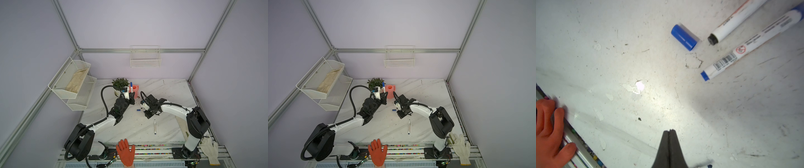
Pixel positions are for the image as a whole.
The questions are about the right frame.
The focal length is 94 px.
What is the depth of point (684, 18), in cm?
12.5
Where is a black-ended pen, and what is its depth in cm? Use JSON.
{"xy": [732, 25], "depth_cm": 10.3}
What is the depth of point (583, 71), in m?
0.18
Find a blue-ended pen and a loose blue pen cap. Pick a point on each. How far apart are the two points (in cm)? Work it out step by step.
Blue-ended pen: pixel (746, 47), depth ≈ 10.1 cm
Loose blue pen cap: pixel (684, 37), depth ≈ 11.8 cm
Gap across the image ≈ 6.7 cm
Depth gap = 11.8 − 10.1 = 1.7 cm
Straight-line distance = √(gap across the image² + depth gap²) = √(6.7² + 1.7²) = 6.9 cm
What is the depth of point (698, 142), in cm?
14.2
